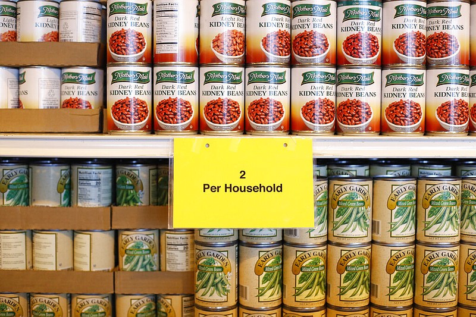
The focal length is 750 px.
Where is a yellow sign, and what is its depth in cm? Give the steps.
Position in the image: (243, 183)
Edges: (173, 183), (312, 183)
Apparent span = 312 - 173 = 139 px
Actual span ≈ 22.7 cm
Depth = focal length × actual span / apparent span = 750 × 22.7 / 139 = 122.5 cm
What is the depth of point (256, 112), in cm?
129.6
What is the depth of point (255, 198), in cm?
123.1
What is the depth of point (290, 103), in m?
1.324
